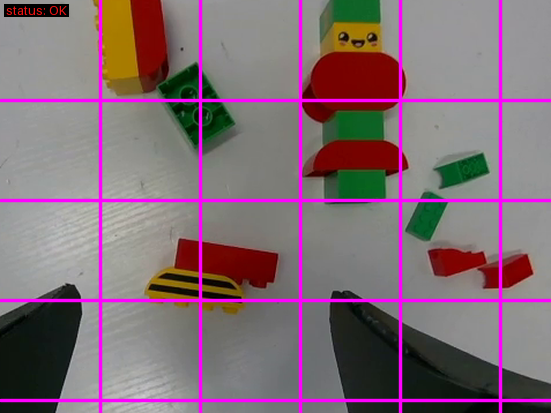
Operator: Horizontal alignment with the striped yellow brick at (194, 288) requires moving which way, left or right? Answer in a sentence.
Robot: The lateral correction needed for the striped yellow brick at (194, 288) is to the left.
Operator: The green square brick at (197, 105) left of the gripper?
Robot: Yes
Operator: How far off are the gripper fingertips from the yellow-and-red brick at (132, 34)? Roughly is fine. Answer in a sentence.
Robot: The gap from the gripper tips to the yellow-and-red brick at (132, 34) is around 8 in.
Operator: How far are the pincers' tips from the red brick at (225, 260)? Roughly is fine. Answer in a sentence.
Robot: Distance from the claw tips to the red brick at (225, 260) is estimated at 5 in.
